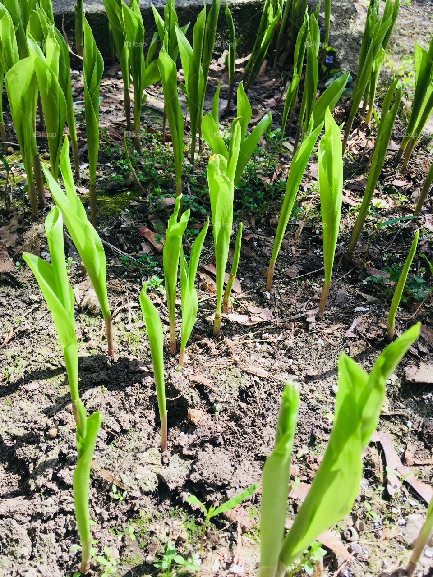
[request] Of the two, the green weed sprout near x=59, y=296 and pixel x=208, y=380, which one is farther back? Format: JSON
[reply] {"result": "pixel x=208, y=380"}
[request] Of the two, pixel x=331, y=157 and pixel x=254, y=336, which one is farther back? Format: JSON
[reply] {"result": "pixel x=254, y=336"}
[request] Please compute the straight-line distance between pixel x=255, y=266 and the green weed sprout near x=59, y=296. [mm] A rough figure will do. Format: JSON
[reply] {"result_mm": 278}
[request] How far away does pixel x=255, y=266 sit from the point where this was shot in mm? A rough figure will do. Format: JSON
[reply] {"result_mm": 717}
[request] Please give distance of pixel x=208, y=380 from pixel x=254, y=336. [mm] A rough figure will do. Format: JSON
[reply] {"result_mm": 72}
